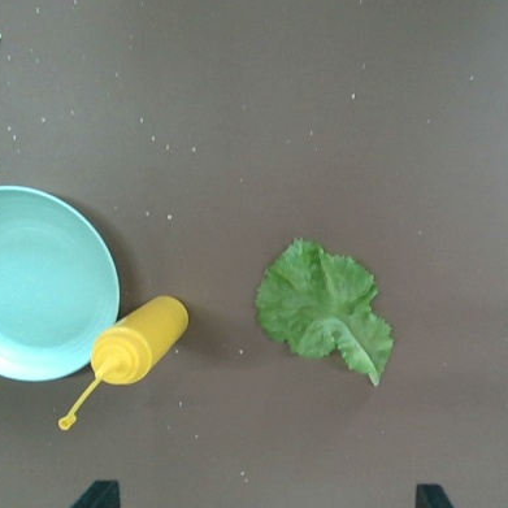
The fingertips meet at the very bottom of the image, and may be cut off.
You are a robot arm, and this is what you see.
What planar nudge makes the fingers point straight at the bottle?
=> 124 mm left and 6 mm up
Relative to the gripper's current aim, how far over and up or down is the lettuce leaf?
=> 25 mm right and 38 mm up
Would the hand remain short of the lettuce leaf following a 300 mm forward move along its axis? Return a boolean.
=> true
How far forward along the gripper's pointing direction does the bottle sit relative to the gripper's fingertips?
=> around 224 mm
